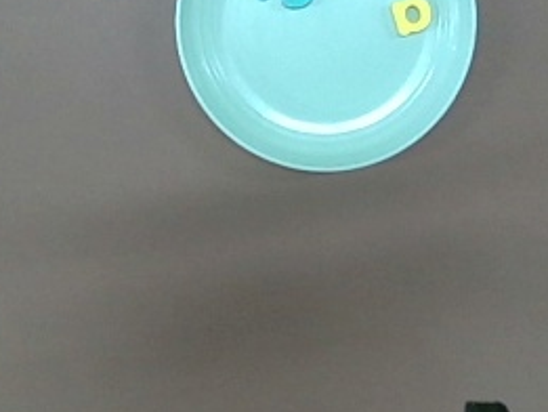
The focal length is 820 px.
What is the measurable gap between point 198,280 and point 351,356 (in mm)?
124

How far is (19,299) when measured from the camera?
0.596m

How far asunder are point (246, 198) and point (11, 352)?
0.675ft

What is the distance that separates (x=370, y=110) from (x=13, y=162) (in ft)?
0.826

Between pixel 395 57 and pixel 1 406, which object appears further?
pixel 1 406

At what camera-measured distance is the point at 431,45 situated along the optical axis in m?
0.541

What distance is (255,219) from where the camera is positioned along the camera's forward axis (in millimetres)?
581

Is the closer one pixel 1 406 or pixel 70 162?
pixel 70 162

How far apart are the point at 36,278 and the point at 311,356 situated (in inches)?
8.10

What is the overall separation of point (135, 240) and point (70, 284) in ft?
0.189

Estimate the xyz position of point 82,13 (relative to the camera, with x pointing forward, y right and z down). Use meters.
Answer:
(0.545, -0.131, -0.132)

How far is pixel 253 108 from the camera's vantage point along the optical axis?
55.2 cm

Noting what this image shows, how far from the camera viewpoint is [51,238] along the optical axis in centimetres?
58.5

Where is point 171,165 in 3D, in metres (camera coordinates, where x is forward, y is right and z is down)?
(0.572, -0.072, -0.030)

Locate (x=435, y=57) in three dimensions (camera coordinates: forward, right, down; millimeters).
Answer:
(541, 109, -100)

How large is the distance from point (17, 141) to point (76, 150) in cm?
4.1

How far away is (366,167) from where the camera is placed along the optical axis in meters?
0.572

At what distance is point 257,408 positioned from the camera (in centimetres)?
61.6

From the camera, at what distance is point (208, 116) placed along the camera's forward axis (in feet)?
1.773

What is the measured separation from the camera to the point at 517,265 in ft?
1.935

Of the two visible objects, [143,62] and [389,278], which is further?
[389,278]
